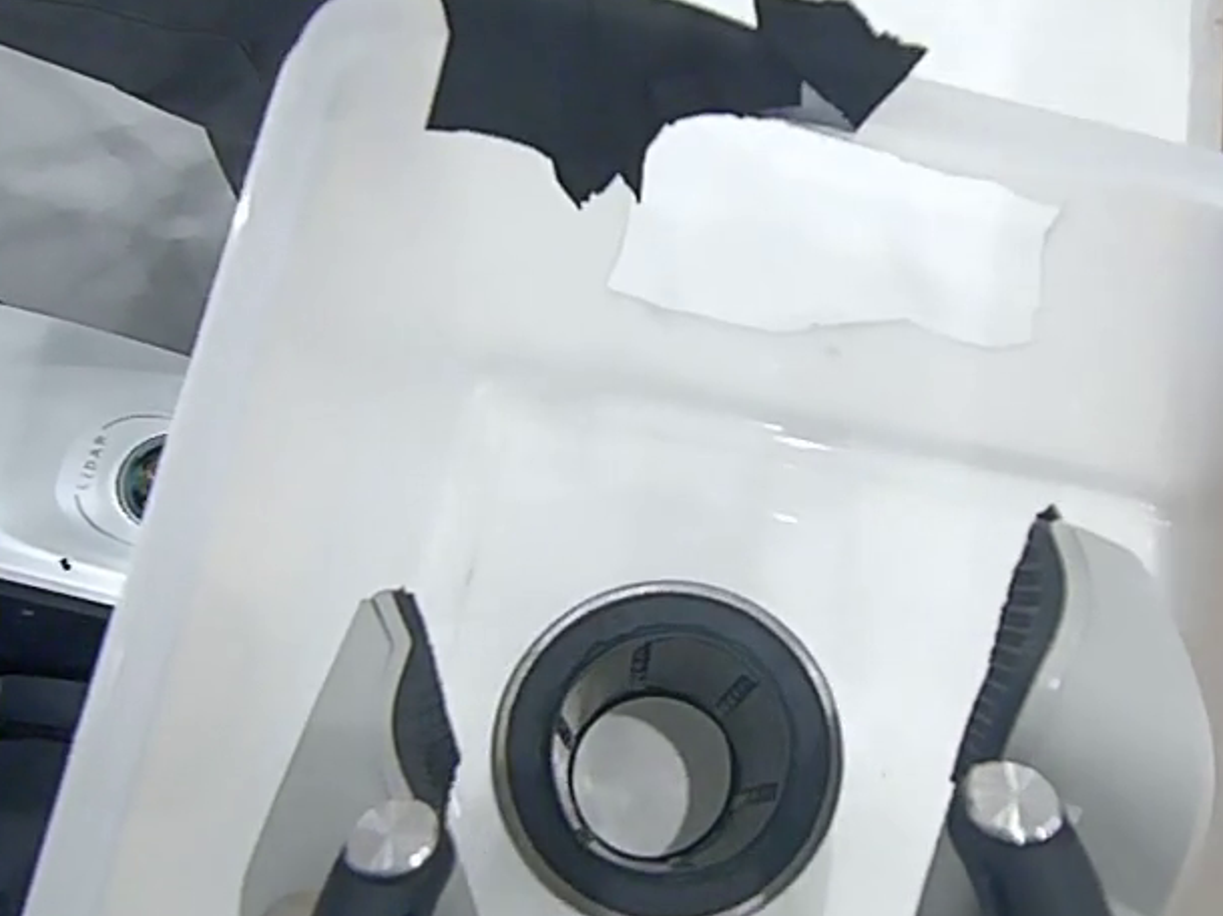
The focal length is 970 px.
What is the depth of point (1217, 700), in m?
0.209
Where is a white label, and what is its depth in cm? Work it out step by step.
Position in the image: (834, 238)
Endpoints: (642, 200), (1039, 280)
Size in the image = sqrt((1039 - 642)**2 + (280 - 200)**2) = 405 px
Actual size ~ 7.1 cm
Depth = focal length * actual size / size in the image = 970 * 7.1 / 405 = 17.0 cm
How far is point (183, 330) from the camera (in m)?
0.822
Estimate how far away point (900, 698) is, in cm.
21.9
